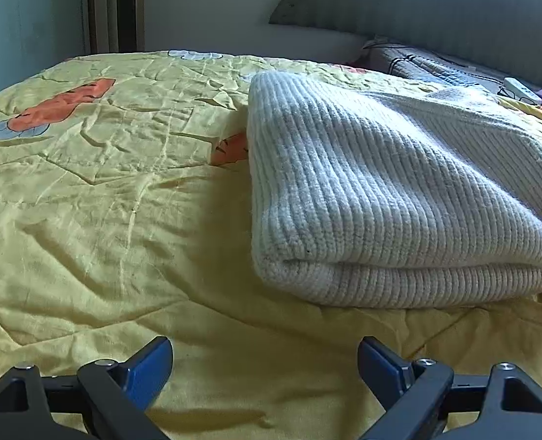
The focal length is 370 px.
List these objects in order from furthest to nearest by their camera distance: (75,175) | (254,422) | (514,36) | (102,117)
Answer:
(514,36), (102,117), (75,175), (254,422)

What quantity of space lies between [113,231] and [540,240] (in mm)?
259

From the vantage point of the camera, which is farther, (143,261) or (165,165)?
(165,165)

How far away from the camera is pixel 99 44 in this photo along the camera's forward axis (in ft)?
4.245

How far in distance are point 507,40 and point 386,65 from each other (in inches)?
29.90

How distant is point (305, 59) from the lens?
1.380 meters

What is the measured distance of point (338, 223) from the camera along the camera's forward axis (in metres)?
0.159

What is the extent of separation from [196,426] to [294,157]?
0.449 feet

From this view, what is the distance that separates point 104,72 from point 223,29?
3.039 ft

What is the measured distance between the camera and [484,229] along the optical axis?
0.169 meters

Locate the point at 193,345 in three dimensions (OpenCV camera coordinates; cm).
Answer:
(-3.6, 5.7, 15.8)

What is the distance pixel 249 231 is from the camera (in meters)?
0.226

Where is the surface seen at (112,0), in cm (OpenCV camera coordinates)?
(-54.2, -78.2, 103.1)

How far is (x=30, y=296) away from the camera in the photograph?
16.5 cm

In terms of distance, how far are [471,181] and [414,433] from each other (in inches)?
6.12

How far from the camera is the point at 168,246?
20.8 cm

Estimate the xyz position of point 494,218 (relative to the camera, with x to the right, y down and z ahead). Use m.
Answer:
(0.118, -0.003, 0.169)

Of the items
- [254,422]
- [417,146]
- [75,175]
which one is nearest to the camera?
[254,422]

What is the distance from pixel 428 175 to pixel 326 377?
11.5cm

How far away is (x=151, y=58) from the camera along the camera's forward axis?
605 mm

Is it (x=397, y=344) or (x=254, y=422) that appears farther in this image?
(x=397, y=344)

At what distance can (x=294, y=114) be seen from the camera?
0.208 metres

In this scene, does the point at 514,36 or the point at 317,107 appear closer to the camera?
the point at 317,107
